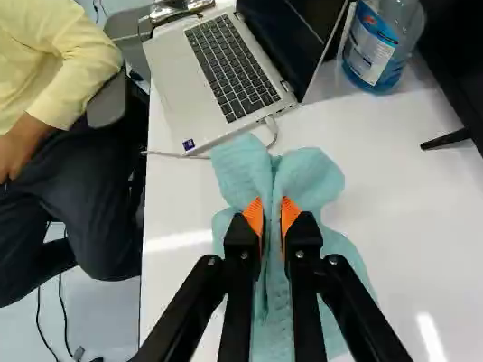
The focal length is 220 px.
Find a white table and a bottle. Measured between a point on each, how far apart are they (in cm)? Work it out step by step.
White table: pixel (415, 241), depth ≈ 28.5 cm
Bottle: pixel (381, 41), depth ≈ 30.3 cm
Offset in the image plane ≈ 28.0 cm
Depth offset = 30.3 - 28.5 = 1.8 cm
Total distance = sqrt(offset in the image plane^2 + depth offset^2) = sqrt(28.0^2 + 1.8^2) = 28.1 cm
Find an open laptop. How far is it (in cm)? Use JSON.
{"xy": [173, 78], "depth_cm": 42.4}
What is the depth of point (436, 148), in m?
0.33
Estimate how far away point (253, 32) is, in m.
0.46
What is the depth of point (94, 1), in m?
2.02
